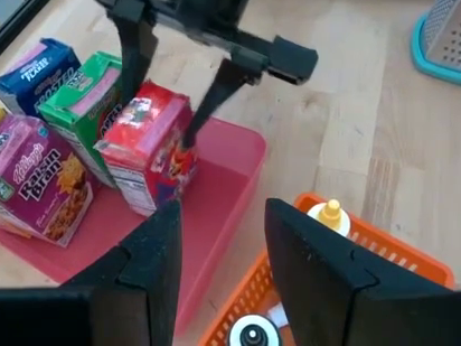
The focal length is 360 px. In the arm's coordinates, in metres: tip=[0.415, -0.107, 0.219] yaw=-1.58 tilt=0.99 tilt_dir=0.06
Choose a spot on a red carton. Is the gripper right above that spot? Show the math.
Red carton: at (149, 150)
Spot straight below the gripper: (230, 323)
Gap right in the image ≈ -0.050 m
Gap up in the image ≈ 0.103 m
Image right, in the arm's axes = (cos(yaw), sin(yaw)) = (cos(-1.58), sin(-1.58)) = (-0.009, -1.000)
Image up, in the arm's axes = (-sin(yaw), cos(yaw)) = (1.000, -0.009)
Move = gap right · image right + gap up · image up = -0.050 · (-0.009, -1.000) + 0.103 · (1.000, -0.009) = (0.103, 0.049) m
New position = tip + move = (0.415, -0.107) + (0.103, 0.049) = (0.518, -0.058) m
Distance to move = √(0.103² + 0.049²) = 0.114 m
Lined up (within 0.02 m)? 0.114 ≥ 0.02, so no
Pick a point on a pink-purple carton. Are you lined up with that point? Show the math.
Pink-purple carton: at (18, 171)
Spot straight below the gripper: (230, 323)
Gap right in the image ≈ -0.155 m
Gap up in the image ≈ 0.101 m
Image right, in the arm's axes = (cos(yaw), sin(yaw)) = (cos(-1.58), sin(-1.58)) = (-0.009, -1.000)
Image up, in the arm's axes = (-sin(yaw), cos(yaw)) = (1.000, -0.009)
Move = gap right · image right + gap up · image up = -0.155 · (-0.009, -1.000) + 0.101 · (1.000, -0.009) = (0.102, 0.154) m
New position = tip + move = (0.415, -0.107) + (0.102, 0.154) = (0.517, 0.047) m
Distance to move = √(0.102² + 0.154²) = 0.185 m
Lined up (within 0.02 m)? 0.185 ≥ 0.02, so no
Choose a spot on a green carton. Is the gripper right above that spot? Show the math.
Green carton: at (86, 101)
Spot straight below the gripper: (230, 323)
Gap right in the image ≈ -0.105 m
Gap up in the image ≈ 0.156 m
Image right, in the arm's axes = (cos(yaw), sin(yaw)) = (cos(-1.58), sin(-1.58)) = (-0.009, -1.000)
Image up, in the arm's axes = (-sin(yaw), cos(yaw)) = (1.000, -0.009)
Move = gap right · image right + gap up · image up = -0.105 · (-0.009, -1.000) + 0.156 · (1.000, -0.009) = (0.157, 0.104) m
New position = tip + move = (0.415, -0.107) + (0.157, 0.104) = (0.572, -0.003) m
Distance to move = √(0.157² + 0.104²) = 0.188 m
Lined up (within 0.02 m)? 0.188 ≥ 0.02, so no
